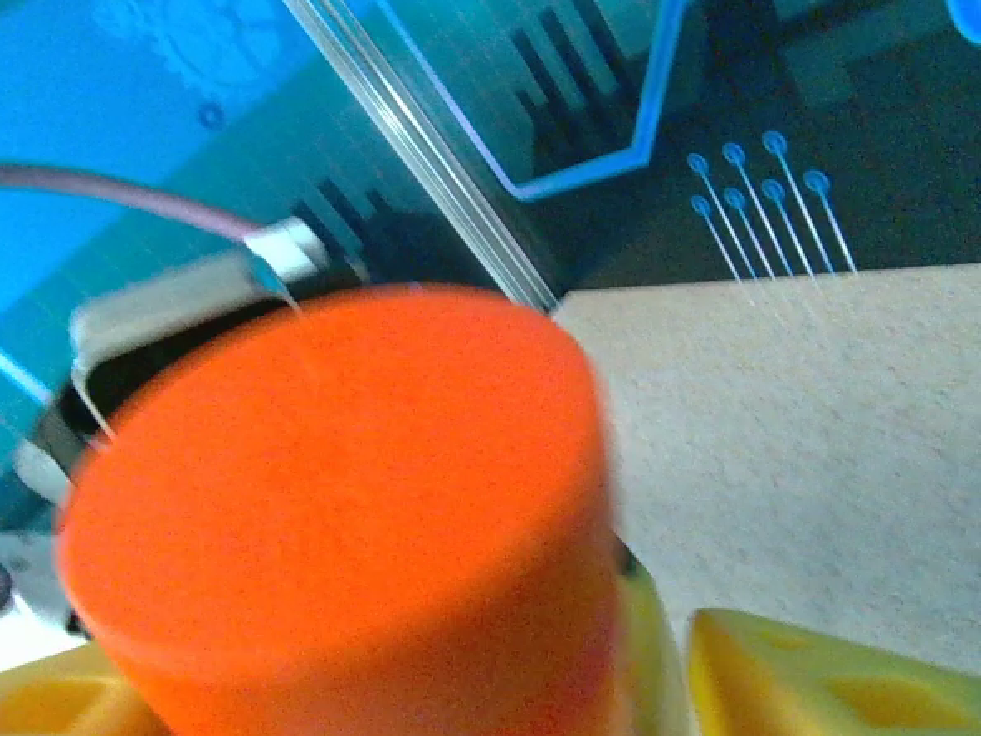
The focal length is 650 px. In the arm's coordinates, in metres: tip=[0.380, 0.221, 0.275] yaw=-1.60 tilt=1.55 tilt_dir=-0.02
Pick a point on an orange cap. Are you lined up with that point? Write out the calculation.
Orange cap: pixel (337, 549)
Where the gripper would land if lowered straight down: (461, 643)
Error right in the picture ≈ 0.016 m, after correcting for the viewing angle (in raw pixels, the point is left of the landing spot)
Error up in the picture ≈ -0.028 m, after correcting for the viewing angle (in raw pixels, the point is above the landing spot)
Picture right, in the arm's axes = (cos(yaw), sin(yaw)) = (cos(-1.60), sin(-1.60)) = (-0.029, -1.000)
Picture up, in the arm's axes = (-sin(yaw), cos(yaw)) = (1.000, -0.029)
Move = error right × picture right + error up × picture up = 0.016 × (-0.029, -1.000) + (-0.028) × (1.000, -0.029) = (-0.028, -0.015) m
Goal = tip + move = (0.380, 0.221) + (-0.028, -0.015) = (0.352, 0.206) m
Distance to move = √((-0.028)² + (-0.015)²) = 0.032 m
Lined up (within 0.02 m)? 0.032 ≥ 0.02, so no
